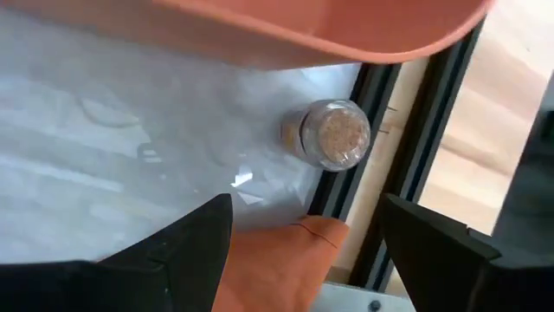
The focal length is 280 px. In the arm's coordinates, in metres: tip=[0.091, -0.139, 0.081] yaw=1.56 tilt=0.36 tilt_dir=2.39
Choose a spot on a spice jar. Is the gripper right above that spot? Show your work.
Spice jar: at (325, 137)
Going straight down, the gripper lands at: (264, 170)
Gap right in the image ≈ 0.022 m
Gap up in the image ≈ 0.025 m
Image right, in the arm's axes = (cos(yaw), sin(yaw)) = (cos(1.56), sin(1.56)) = (0.011, 1.000)
Image up, in the arm's axes = (-sin(yaw), cos(yaw)) = (-1.000, 0.011)
Move = gap right × image right + gap up × image up = 0.022 × (0.011, 1.000) + 0.025 × (-1.000, 0.011) = (-0.025, 0.022) m
New position = tip + move = (0.091, -0.139) + (-0.025, 0.022) = (0.066, -0.117) m
Length of the move = √((-0.025)² + 0.022²) = 0.033 m
Lined up (within 0.02 m)? 0.033 ≥ 0.02, so no
